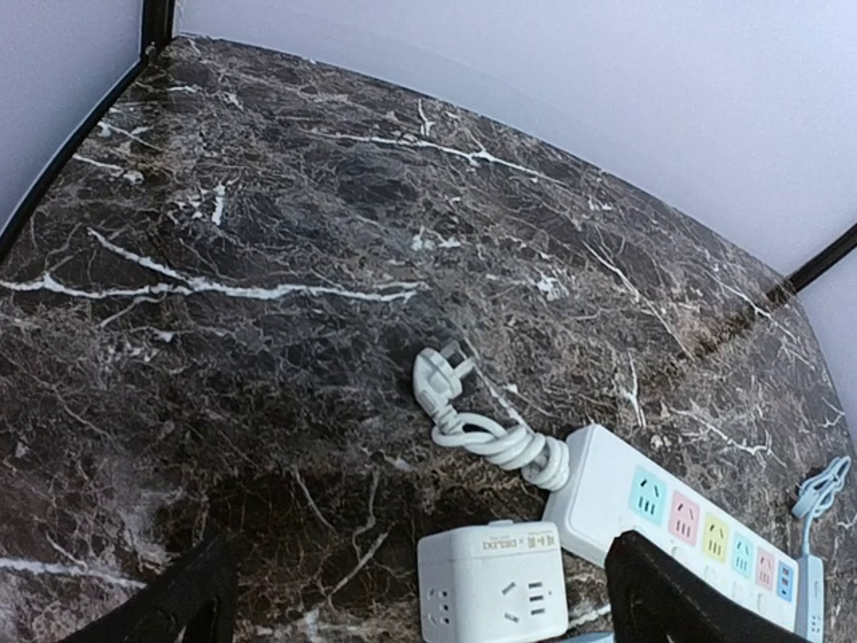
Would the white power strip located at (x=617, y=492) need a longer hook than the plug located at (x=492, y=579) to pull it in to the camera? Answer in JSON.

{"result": "yes"}

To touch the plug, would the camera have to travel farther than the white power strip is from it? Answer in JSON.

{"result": "no"}

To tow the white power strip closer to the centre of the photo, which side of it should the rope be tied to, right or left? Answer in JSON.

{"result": "left"}

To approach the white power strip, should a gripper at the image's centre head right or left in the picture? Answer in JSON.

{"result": "right"}

